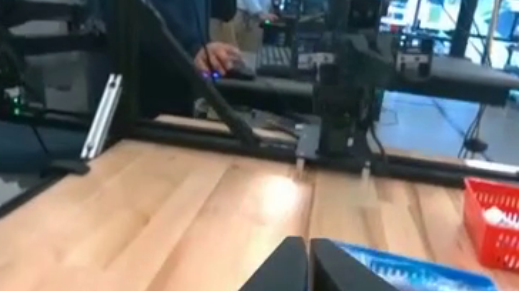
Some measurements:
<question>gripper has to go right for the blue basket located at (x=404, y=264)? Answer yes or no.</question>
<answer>Yes</answer>
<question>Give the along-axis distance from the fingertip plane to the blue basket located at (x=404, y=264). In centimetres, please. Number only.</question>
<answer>23.8</answer>
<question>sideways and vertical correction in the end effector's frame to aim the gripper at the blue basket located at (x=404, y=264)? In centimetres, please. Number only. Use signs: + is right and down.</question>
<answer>9.9, 14.9</answer>
